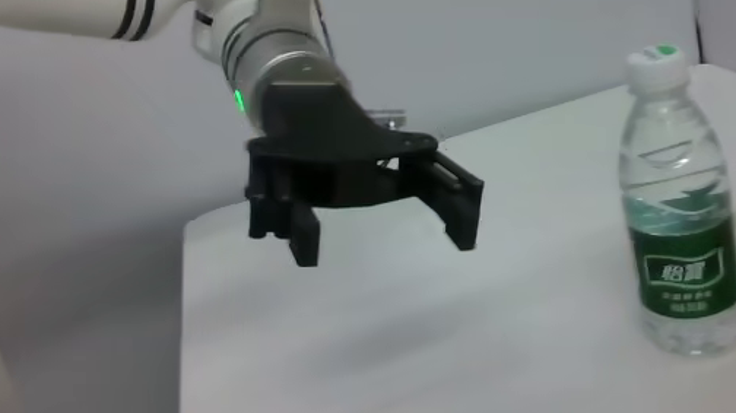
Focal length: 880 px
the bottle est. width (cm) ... 5.7
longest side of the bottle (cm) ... 18.0
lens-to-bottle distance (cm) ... 47.5
